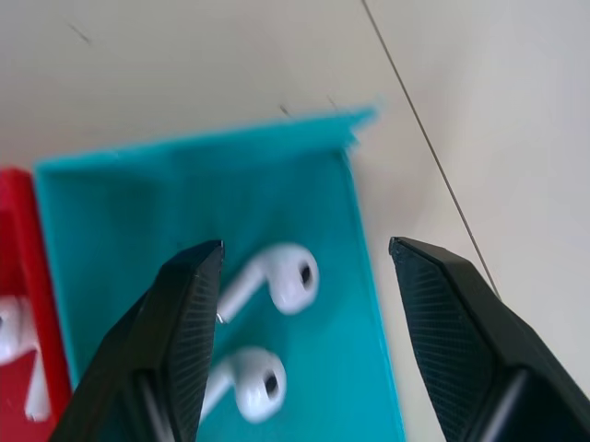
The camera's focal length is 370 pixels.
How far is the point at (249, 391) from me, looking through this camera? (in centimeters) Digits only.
12.9

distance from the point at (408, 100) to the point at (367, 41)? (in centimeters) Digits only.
3.3

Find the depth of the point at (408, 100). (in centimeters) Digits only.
16.8

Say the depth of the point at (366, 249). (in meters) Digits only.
0.153

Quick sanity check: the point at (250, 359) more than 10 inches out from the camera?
no

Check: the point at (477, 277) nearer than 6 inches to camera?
yes

